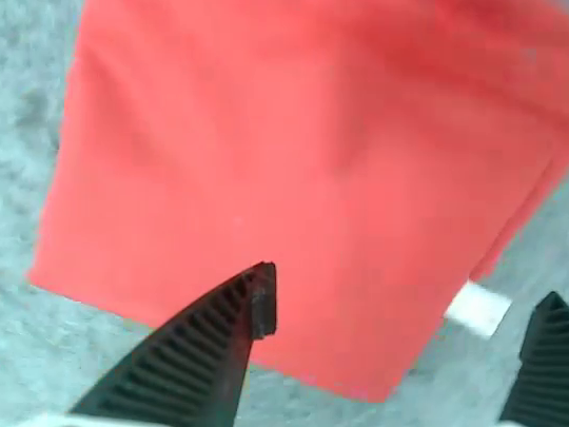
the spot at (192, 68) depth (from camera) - 16.5 cm
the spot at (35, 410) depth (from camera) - 23.8 cm
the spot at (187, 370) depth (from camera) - 9.2 cm
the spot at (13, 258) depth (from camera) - 20.2 cm
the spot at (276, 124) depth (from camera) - 17.1 cm
